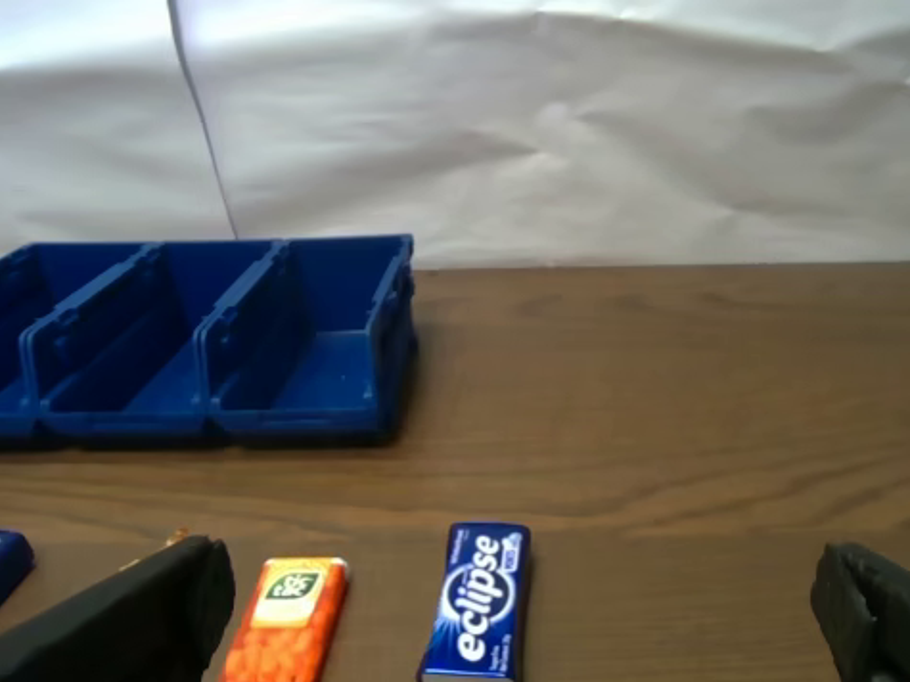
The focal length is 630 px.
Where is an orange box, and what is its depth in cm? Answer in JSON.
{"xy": [278, 648], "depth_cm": 25.1}
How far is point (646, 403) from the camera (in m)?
0.422
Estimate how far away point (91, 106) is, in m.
0.534
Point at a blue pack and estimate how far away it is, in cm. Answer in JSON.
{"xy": [476, 644], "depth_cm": 24.8}
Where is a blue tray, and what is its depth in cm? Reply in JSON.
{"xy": [163, 338], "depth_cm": 46.9}
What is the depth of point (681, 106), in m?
0.529
